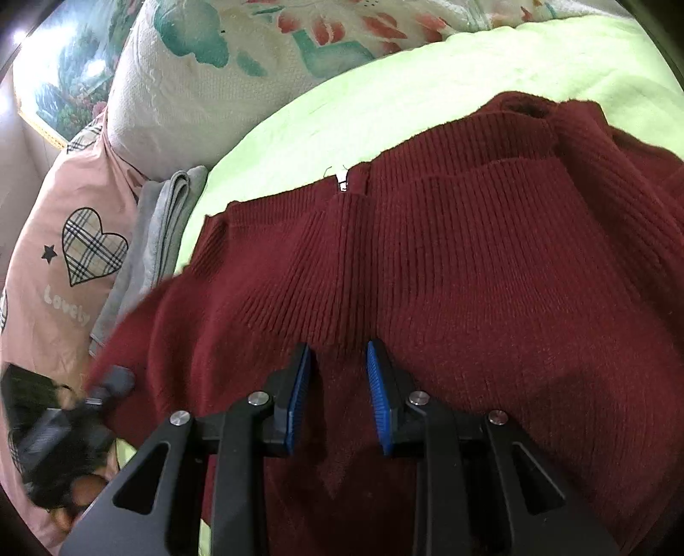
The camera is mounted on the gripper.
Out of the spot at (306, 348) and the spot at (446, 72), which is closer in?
the spot at (306, 348)
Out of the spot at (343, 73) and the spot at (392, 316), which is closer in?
the spot at (392, 316)
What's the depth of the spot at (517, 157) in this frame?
approximately 9.9 centimetres
